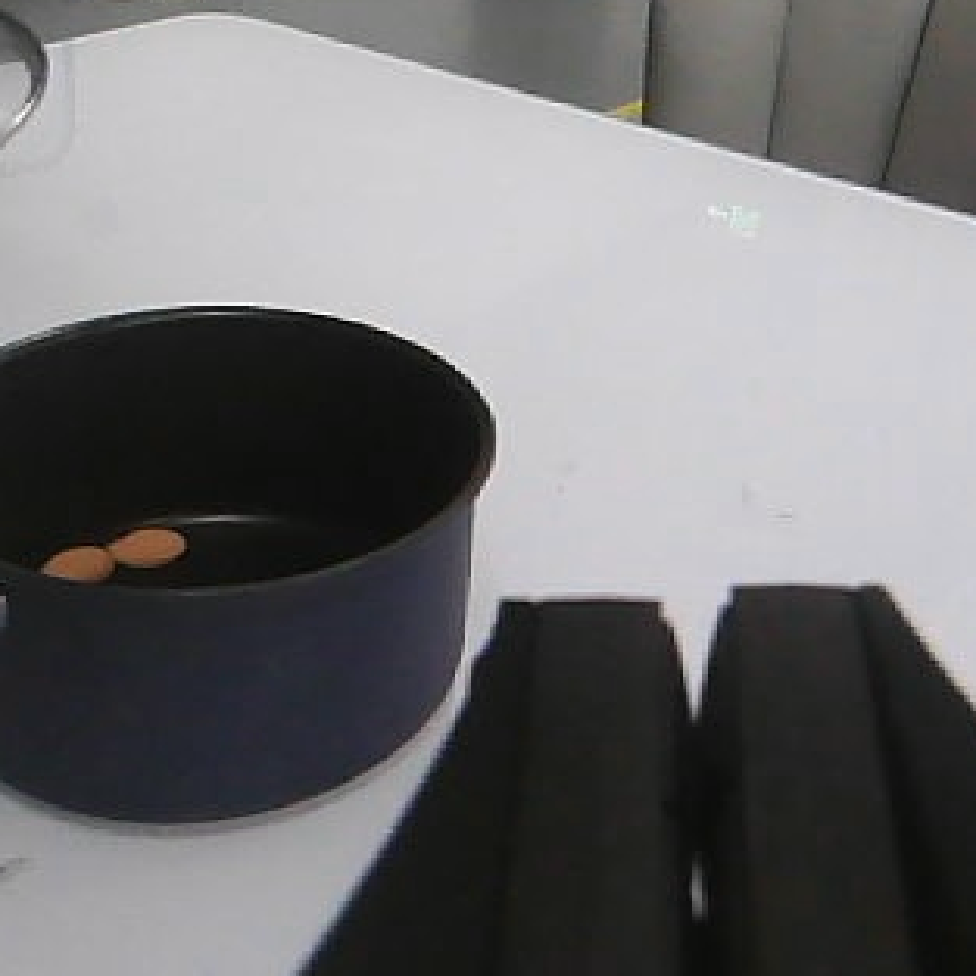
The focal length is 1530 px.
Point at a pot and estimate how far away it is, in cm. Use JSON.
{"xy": [219, 684], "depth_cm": 40.7}
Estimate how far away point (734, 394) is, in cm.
71.3
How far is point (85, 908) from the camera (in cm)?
40.5
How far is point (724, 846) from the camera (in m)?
0.109
